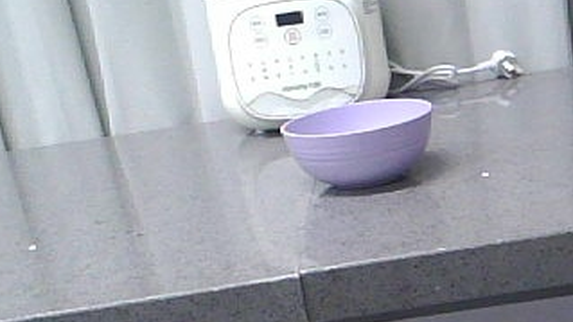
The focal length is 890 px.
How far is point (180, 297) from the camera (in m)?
0.59
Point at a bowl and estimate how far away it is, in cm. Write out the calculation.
Location: (358, 141)
Endpoints: (296, 158), (430, 131)
Size in the image = √((430 - 296)² + (158 - 131)²) = 137 px
Actual size ≈ 11.5 cm
Depth = focal length × actual size / size in the image = 890 × 11.5 / 137 = 74.7 cm
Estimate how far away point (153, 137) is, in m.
1.15
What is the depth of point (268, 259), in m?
0.63
